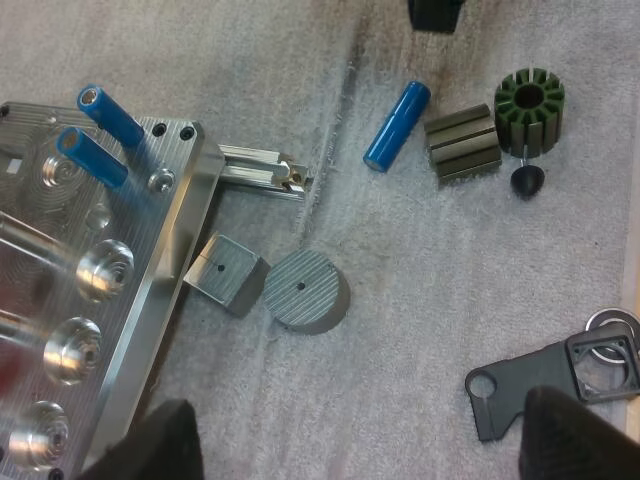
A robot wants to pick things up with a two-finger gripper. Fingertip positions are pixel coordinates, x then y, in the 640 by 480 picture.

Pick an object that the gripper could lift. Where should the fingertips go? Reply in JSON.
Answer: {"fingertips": [[440, 103], [492, 205]]}

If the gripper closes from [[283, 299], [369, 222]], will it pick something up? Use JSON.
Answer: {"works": false, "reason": "finger_hits_object"}

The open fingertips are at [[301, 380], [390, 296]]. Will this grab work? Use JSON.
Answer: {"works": false, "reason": "slips"}

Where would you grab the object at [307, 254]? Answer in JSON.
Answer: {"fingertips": [[274, 337], [347, 256]]}

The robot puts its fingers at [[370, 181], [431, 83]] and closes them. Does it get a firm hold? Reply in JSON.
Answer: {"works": true}

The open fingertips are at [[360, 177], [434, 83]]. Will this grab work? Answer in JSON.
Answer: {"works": true}

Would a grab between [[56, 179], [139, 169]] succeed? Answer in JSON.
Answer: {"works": true}

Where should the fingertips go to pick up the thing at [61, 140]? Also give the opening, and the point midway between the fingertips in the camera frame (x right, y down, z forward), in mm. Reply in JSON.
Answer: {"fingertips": [[54, 175], [141, 166]], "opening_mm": 64, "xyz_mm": [-151, -52, 394]}

